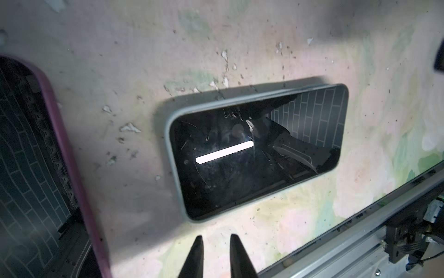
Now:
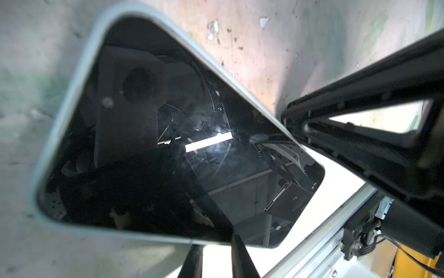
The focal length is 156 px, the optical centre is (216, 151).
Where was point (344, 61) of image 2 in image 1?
[374, 65]
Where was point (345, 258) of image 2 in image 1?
[390, 259]
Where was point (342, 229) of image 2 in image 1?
[383, 226]
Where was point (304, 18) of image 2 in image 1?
[339, 36]
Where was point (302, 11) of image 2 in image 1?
[336, 31]
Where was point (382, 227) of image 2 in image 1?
[432, 232]
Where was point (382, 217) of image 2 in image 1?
[432, 221]
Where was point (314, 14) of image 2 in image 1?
[346, 33]
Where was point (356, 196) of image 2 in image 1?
[398, 194]
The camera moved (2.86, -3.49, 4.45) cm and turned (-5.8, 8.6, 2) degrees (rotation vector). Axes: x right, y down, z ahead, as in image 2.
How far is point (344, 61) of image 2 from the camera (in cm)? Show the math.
In image 1: (374, 65)
Lens distortion: small, but non-square pixels can throw off triangulation
Depth by eye ≈ 12.4 cm
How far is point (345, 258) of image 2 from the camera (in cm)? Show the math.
In image 1: (390, 259)
Lens distortion: small, but non-square pixels can throw off triangulation
Depth by eye ≈ 22.9 cm
